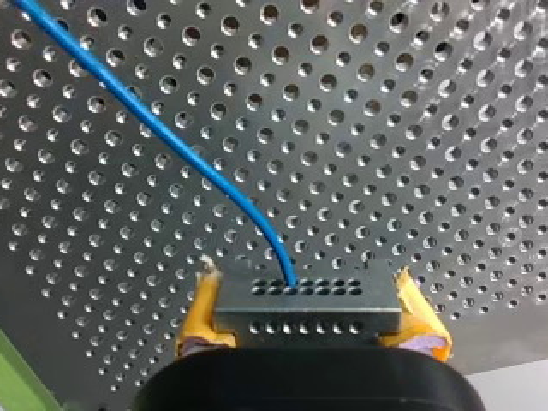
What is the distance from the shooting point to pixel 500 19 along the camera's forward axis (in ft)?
0.836

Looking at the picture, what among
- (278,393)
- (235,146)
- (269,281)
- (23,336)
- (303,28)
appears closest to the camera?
(278,393)

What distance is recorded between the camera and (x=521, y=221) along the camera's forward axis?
0.323m

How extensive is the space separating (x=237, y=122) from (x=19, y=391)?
0.285 metres

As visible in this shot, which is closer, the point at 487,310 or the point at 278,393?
the point at 278,393

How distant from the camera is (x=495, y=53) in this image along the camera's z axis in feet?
0.864

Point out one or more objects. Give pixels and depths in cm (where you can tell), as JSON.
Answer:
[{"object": "blue cable", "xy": [161, 132]}, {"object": "grey perforated connector", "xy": [310, 314], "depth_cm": 11.1}]

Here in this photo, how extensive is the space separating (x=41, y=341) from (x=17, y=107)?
0.585 ft

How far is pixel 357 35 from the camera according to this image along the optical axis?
0.261 metres

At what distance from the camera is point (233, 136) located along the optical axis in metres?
0.288

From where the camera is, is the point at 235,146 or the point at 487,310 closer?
the point at 235,146

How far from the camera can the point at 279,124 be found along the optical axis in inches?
11.18

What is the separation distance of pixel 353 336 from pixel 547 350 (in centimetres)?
34.0

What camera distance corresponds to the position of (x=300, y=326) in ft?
0.371

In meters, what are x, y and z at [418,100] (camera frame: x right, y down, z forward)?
(0.078, -0.057, 0.277)

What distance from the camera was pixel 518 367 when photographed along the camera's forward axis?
39.3cm

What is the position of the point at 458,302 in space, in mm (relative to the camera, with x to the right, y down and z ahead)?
(129, 68, 356)

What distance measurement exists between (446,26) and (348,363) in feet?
0.729
